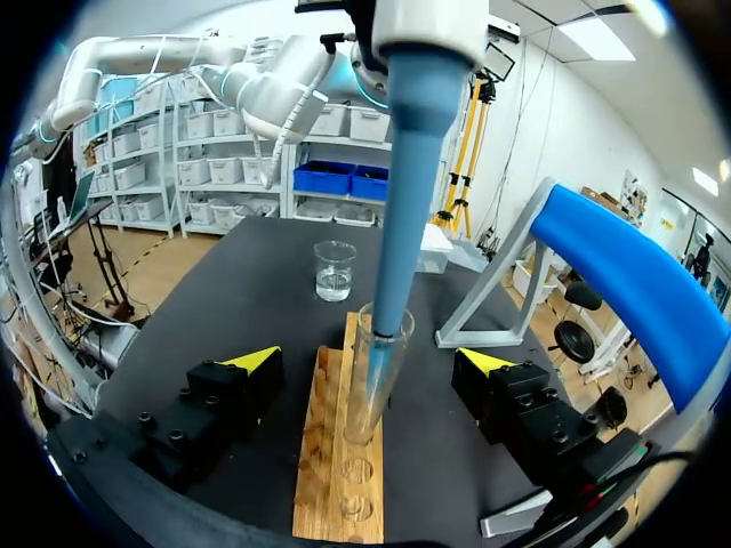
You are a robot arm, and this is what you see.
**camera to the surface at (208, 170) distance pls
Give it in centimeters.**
169

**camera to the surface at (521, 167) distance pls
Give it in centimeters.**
205

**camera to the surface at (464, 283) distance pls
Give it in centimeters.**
50

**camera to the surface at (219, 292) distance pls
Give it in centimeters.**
36

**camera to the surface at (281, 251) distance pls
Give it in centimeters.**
50

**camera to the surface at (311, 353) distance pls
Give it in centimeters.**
30

